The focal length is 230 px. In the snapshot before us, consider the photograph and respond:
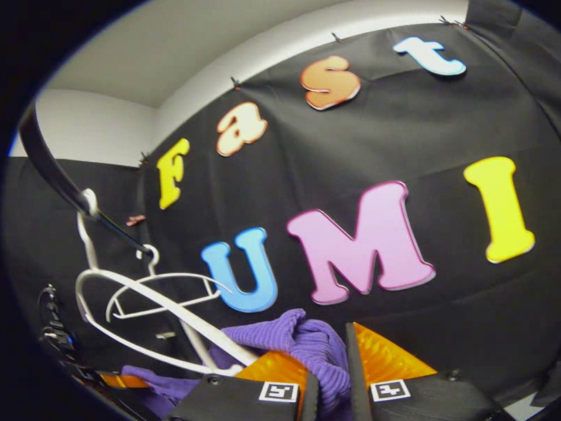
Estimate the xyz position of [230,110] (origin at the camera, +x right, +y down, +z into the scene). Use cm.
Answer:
(-23.2, -46.8, 83.9)

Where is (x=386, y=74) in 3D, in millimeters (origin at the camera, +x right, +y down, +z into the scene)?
(297, -499, 517)

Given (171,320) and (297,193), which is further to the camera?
(171,320)

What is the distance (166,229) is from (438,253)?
105.0 centimetres

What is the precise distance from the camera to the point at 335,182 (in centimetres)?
56.3

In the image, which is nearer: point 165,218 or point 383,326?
point 383,326

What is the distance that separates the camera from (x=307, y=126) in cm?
63.4

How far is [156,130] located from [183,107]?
413 millimetres

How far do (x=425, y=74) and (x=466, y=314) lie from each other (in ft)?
2.597

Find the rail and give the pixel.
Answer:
[58,170]

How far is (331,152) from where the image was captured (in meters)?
0.581

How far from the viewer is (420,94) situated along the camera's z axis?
0.461 meters

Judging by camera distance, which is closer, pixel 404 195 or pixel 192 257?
pixel 404 195

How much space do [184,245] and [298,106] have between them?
73.7 cm

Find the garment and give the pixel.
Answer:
[308, 341]

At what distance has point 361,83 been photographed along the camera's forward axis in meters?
0.560

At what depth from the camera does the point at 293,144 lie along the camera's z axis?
0.650m

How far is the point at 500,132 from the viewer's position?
32.7cm

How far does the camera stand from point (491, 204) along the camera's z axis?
1.115 ft
